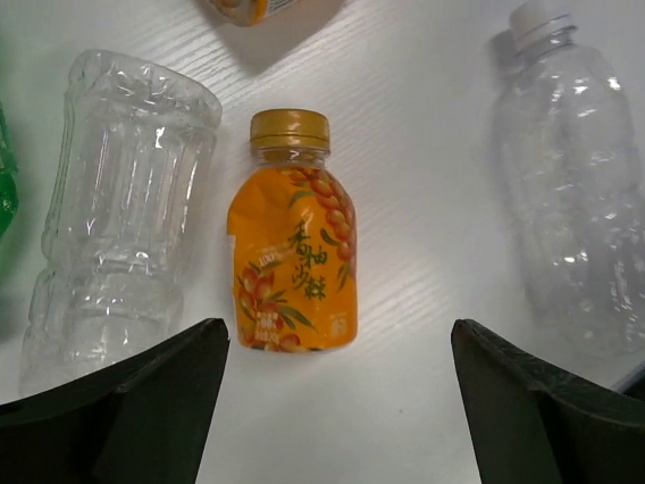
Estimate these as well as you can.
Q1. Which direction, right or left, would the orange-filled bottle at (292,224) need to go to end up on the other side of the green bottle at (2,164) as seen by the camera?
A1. left

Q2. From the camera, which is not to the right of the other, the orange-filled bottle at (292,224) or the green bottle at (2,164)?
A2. the green bottle

